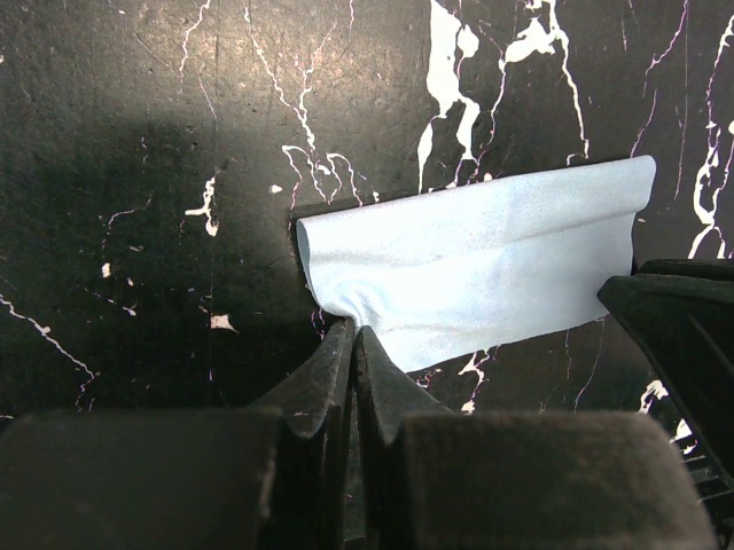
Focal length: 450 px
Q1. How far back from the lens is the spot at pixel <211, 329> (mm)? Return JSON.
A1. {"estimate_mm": 134}

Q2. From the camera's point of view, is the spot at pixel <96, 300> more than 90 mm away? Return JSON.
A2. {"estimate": true}

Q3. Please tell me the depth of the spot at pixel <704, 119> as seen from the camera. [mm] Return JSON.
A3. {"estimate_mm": 179}

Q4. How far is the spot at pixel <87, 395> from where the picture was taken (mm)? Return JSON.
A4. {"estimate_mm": 127}

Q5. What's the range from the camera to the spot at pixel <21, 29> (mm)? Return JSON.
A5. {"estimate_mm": 99}

